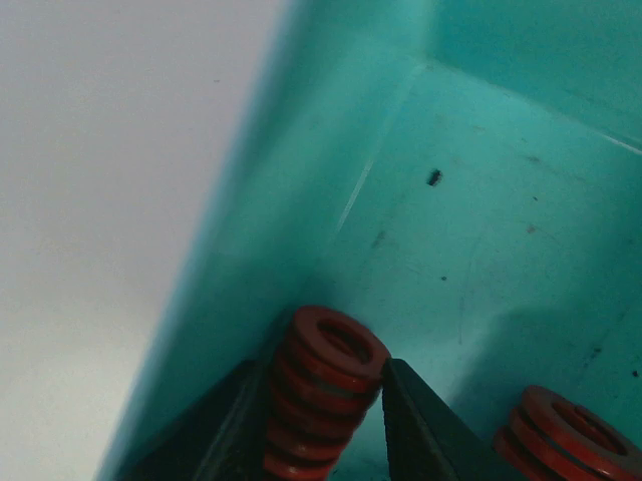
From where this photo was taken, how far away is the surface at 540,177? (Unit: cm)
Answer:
Roughly 10.2 cm from the viewpoint.
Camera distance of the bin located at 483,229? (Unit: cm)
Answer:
I'd say 10.7 cm.
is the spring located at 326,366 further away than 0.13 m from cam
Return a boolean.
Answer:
false
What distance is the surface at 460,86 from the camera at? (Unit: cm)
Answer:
I'd say 10.3 cm.
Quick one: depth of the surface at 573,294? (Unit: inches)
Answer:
The surface at 573,294 sits about 4.1 in away.
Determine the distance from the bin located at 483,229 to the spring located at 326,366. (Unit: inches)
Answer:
Looks like 2.2 in.
